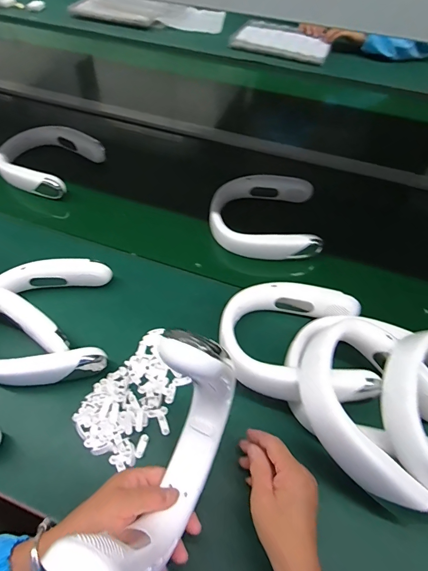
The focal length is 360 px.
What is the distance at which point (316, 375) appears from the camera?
445mm

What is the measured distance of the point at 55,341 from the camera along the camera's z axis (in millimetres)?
506

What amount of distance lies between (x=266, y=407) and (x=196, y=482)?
6.75 inches

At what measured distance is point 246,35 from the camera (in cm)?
125.1

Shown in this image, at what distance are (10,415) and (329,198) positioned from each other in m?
1.44

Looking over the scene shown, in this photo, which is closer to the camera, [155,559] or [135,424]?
[155,559]

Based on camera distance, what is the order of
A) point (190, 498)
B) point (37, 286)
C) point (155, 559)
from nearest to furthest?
point (155, 559) < point (190, 498) < point (37, 286)

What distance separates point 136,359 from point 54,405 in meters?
0.12

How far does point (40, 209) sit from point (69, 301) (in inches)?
11.77

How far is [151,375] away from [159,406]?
4.6cm

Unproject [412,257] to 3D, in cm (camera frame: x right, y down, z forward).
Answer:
(78.4, -11.1, 146.4)

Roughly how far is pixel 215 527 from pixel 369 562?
1.648ft

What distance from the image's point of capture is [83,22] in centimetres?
137.0

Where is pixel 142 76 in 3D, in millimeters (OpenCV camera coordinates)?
(-446, -1294, 2175)

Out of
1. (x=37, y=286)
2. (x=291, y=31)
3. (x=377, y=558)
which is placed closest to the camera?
(x=37, y=286)

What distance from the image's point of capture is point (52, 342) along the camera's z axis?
50.3 centimetres

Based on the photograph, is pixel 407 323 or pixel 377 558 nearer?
pixel 407 323

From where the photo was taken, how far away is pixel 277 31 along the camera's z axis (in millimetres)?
1276

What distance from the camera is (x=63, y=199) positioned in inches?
30.88

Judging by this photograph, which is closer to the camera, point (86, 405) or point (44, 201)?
point (86, 405)

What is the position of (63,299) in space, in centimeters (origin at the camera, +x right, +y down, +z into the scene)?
(-25.6, 2.4, 60.8)

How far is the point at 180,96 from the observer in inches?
82.81

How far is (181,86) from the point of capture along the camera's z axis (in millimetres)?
2077
